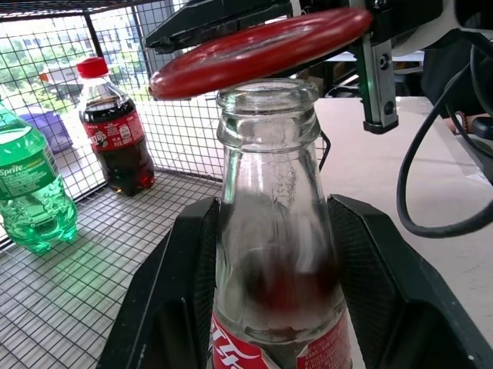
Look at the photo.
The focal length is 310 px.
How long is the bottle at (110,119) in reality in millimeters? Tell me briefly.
Around 152 mm, longest side.

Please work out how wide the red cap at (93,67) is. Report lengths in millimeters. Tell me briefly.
roughly 28 mm

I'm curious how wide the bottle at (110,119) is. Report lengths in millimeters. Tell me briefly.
roughly 56 mm

